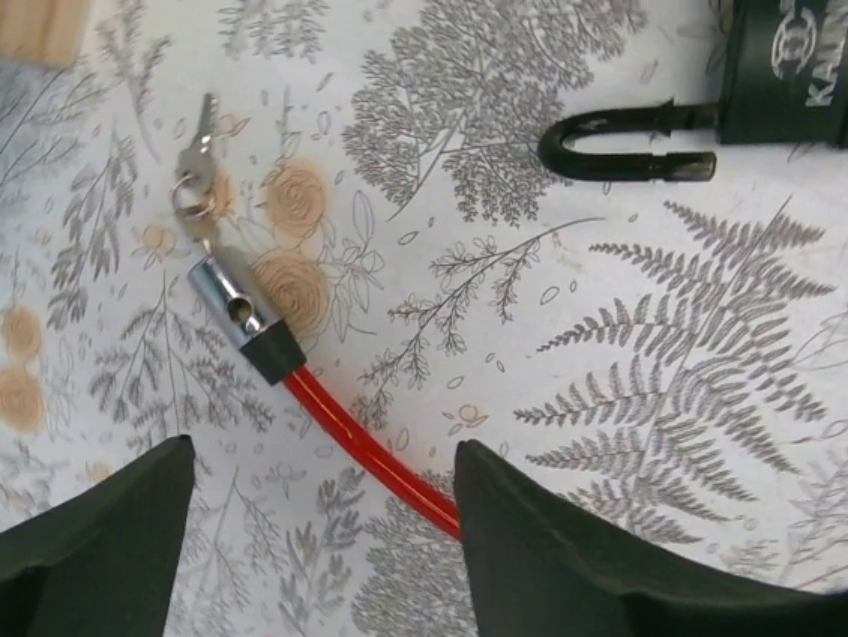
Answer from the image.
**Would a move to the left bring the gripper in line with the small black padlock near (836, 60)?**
no

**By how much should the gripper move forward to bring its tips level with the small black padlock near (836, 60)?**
about 98 mm

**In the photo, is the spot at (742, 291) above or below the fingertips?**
above

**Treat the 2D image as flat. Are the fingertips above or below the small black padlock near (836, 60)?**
below

